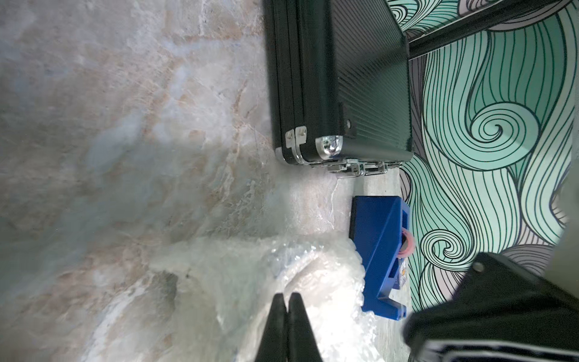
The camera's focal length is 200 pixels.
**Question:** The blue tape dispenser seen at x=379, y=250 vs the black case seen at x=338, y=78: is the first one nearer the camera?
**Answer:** no

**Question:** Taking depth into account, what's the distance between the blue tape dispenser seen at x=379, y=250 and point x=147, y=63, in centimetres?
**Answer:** 29.8 centimetres

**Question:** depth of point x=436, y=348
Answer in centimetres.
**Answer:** 10.3 centimetres

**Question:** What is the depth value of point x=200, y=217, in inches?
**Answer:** 5.5 inches

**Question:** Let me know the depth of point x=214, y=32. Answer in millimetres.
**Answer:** 155 millimetres

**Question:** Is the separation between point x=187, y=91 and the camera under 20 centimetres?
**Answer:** yes

